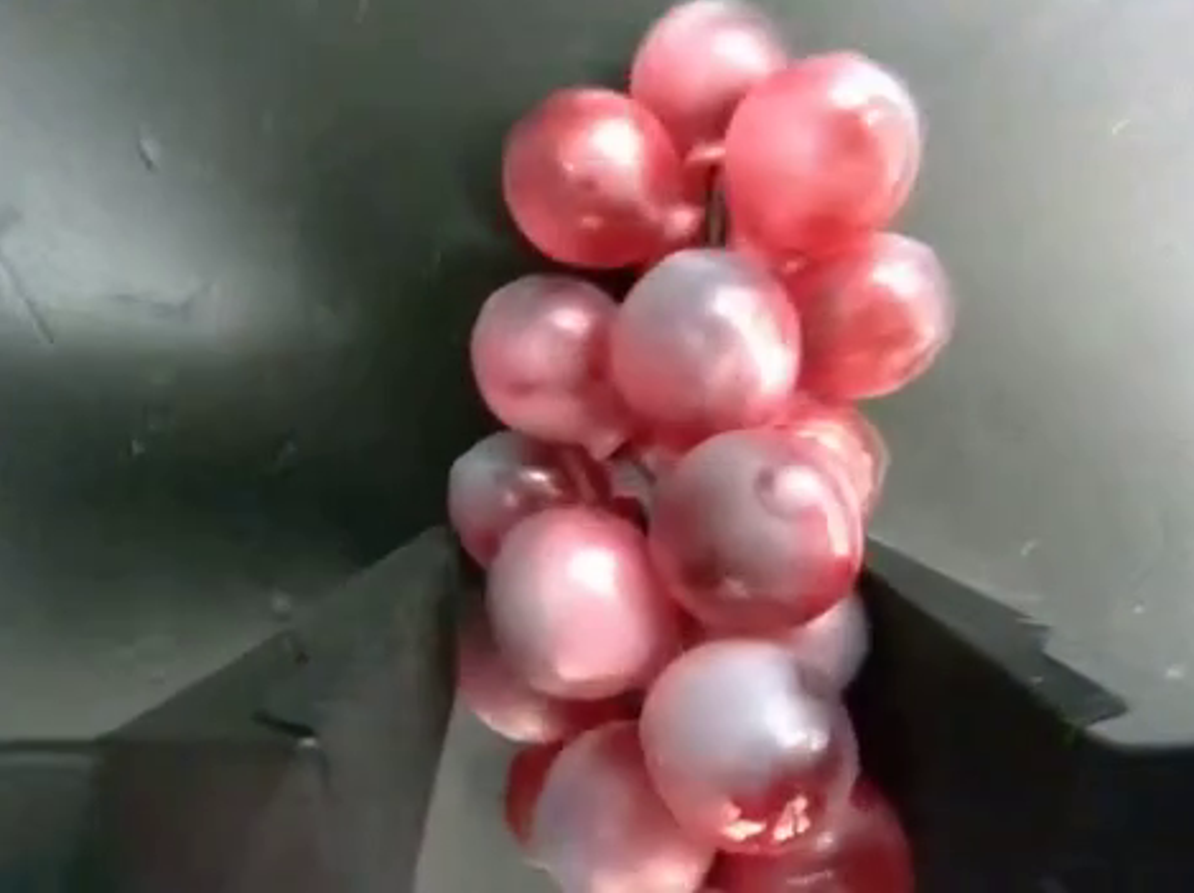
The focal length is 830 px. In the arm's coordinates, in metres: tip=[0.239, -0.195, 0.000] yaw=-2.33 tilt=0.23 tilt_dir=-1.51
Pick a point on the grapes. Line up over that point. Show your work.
Grapes: pixel (696, 428)
Where the gripper would land: (657, 566)
Offset right in the image ≈ -0.002 m
Offset up in the image ≈ 0.024 m
Image right, in the arm's axes = (cos(yaw), sin(yaw)) = (cos(-2.33), sin(-2.33)) = (-0.688, -0.725)
Image up, in the arm's axes = (-sin(yaw), cos(yaw)) = (0.725, -0.688)
Move = offset right · image right + offset up · image up = -0.002 · (-0.688, -0.725) + 0.024 · (0.725, -0.688) = (0.019, -0.015) m
Target = tip + move = (0.239, -0.195) + (0.019, -0.015) = (0.258, -0.210) m
Distance to move = √(0.019² + (-0.015)²) = 0.024 m
Lined up to begin with (within 0.02 m)? 0.024 ≥ 0.02, so no
